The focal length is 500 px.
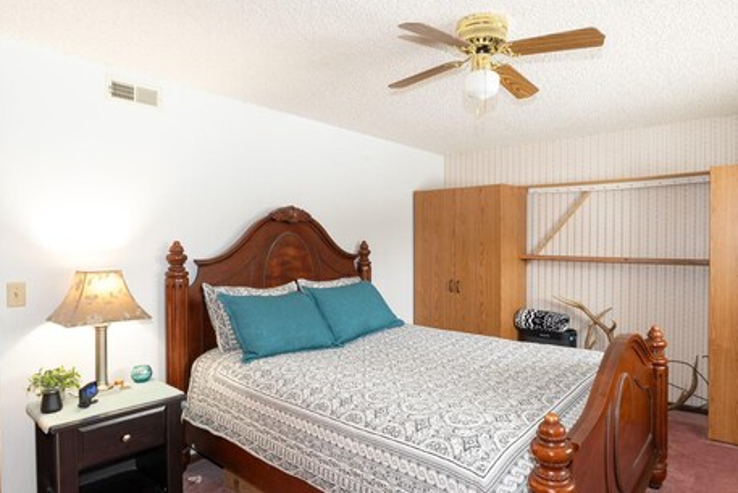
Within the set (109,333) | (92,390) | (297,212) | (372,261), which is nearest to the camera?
(92,390)

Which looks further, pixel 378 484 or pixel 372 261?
pixel 372 261

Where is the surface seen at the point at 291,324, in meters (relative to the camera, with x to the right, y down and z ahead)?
(-0.45, 0.47, 3.00)

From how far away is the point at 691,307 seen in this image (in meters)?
3.80

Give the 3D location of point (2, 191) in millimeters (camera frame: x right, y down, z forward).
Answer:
(-1765, -258, 2592)

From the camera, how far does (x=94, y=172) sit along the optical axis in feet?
9.50

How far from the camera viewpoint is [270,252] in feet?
11.8

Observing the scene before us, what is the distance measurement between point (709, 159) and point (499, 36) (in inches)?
104

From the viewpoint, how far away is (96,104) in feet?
9.56

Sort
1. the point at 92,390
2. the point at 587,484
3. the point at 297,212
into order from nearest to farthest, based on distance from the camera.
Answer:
the point at 587,484
the point at 92,390
the point at 297,212

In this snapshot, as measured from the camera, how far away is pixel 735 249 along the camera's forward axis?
3.11 meters

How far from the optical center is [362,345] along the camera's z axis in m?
3.16

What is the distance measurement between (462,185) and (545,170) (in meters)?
0.93

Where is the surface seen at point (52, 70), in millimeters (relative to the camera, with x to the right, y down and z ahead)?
(-1618, -900, 2764)

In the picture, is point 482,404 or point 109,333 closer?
point 482,404

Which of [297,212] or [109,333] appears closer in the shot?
[109,333]

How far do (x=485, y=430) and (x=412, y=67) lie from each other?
2.01m

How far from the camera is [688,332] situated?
3.80 meters

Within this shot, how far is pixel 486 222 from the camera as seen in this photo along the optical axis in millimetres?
4446

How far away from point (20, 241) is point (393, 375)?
198cm

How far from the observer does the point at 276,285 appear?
11.8ft

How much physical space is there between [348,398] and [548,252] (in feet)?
10.3

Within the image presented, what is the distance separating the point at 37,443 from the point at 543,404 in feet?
7.98
